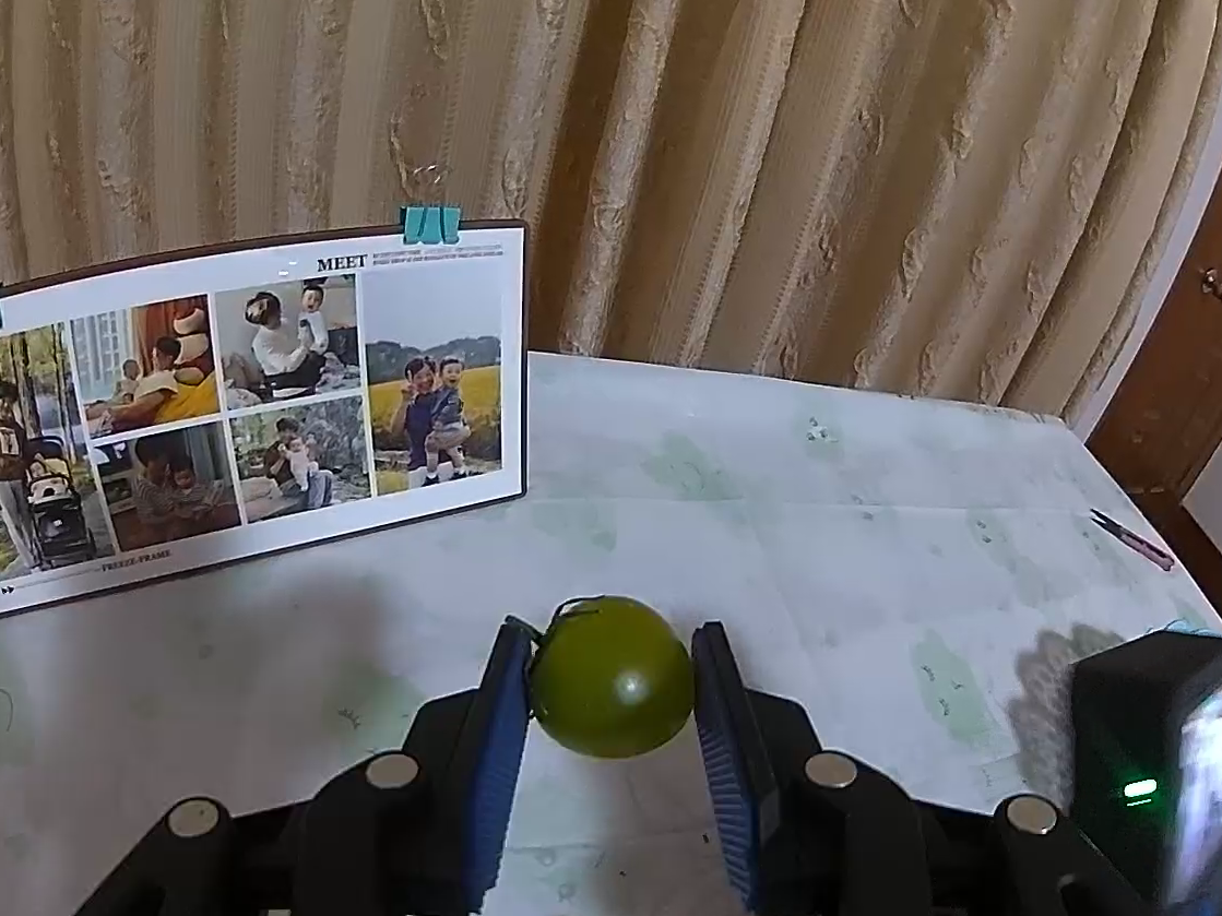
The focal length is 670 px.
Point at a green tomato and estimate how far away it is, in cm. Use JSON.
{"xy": [615, 689], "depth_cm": 11.7}
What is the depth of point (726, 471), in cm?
40.8
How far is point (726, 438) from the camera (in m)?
0.43
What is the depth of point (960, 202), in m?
0.85
